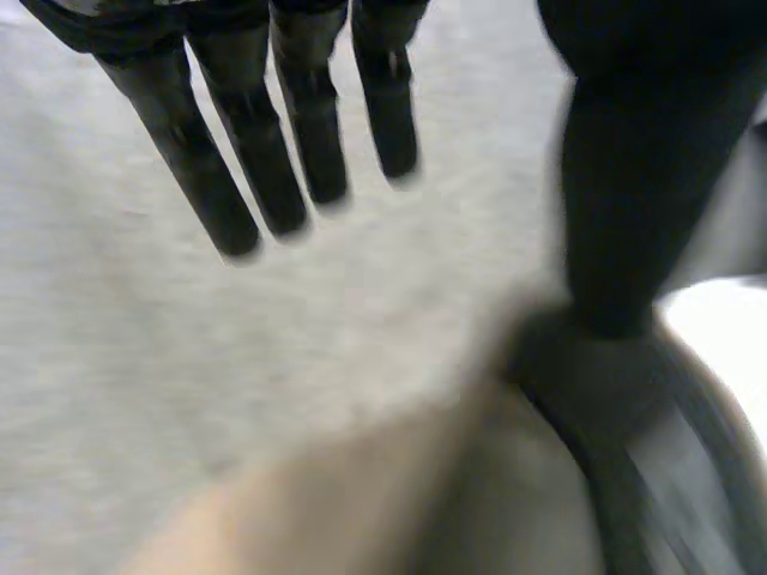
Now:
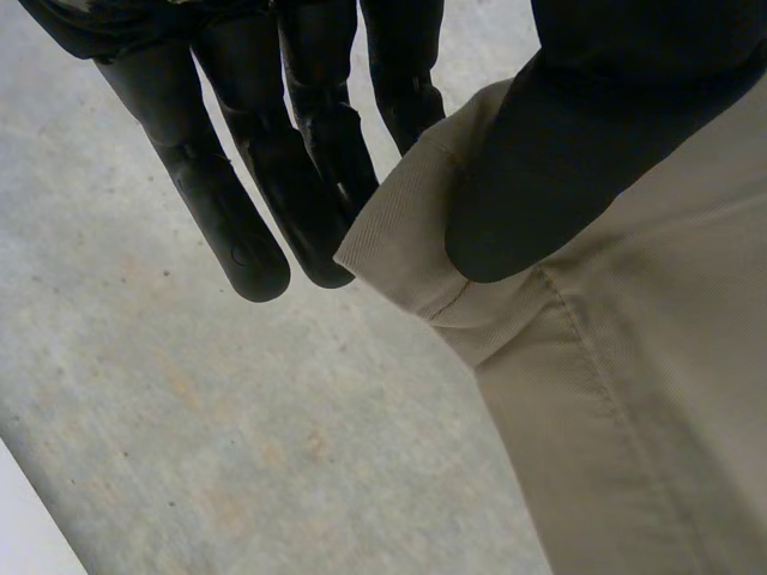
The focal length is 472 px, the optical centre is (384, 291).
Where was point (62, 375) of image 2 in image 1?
out of view
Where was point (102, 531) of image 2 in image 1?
out of view
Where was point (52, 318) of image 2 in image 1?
out of view
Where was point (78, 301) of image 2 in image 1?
out of view
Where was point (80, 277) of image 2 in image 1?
out of view
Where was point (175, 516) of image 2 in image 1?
out of view
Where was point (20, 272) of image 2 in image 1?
out of view
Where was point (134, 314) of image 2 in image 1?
out of view
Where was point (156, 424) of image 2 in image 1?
out of view
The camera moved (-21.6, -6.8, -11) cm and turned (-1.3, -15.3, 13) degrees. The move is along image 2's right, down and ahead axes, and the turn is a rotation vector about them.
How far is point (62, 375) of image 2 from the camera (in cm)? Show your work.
Match in image 1: out of view, so can't triangulate
Depth by eye ≈ 65.6 cm
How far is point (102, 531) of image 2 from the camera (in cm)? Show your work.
Match in image 1: out of view, so can't triangulate
Depth by eye ≈ 61.2 cm
